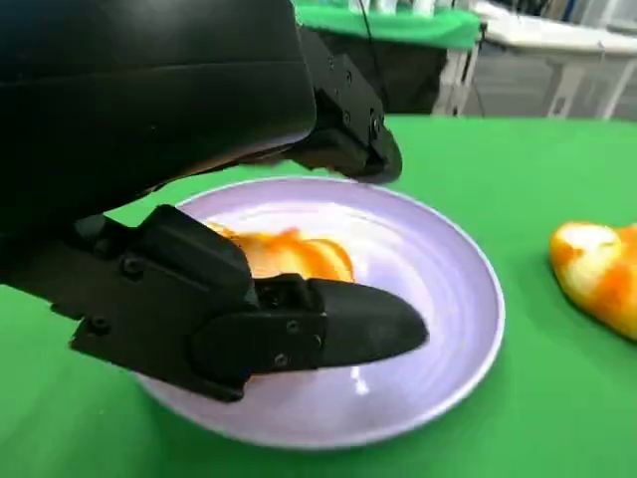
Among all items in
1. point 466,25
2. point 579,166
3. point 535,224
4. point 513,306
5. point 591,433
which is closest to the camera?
point 591,433

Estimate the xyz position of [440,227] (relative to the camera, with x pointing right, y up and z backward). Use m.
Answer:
(0.072, 0.008, -0.244)

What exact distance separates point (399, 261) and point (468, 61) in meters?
0.855

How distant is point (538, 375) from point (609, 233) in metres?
0.107

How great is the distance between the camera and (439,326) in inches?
7.84

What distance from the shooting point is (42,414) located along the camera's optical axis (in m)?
0.155

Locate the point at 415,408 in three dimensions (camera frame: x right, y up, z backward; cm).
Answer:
(3.6, -6.7, -15.6)

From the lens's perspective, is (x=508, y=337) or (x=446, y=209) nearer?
(x=508, y=337)

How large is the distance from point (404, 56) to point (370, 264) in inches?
30.87

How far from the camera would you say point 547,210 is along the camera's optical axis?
1.058 ft

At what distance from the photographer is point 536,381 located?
0.602 feet

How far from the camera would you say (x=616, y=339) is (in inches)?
8.23

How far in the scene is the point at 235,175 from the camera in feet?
1.119

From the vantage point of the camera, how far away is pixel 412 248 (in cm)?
25.0

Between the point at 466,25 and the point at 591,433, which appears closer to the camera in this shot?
the point at 591,433

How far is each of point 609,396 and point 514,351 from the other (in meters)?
0.043

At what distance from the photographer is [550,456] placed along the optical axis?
15.4 centimetres

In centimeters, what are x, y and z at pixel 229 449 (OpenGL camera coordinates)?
(-3.6, -8.1, -14.9)

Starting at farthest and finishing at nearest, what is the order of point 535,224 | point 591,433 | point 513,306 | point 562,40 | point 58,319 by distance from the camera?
point 562,40 → point 535,224 → point 513,306 → point 58,319 → point 591,433

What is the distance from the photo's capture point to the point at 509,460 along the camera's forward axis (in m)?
0.152

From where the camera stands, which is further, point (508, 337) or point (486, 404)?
point (508, 337)

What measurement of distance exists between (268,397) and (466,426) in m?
0.083
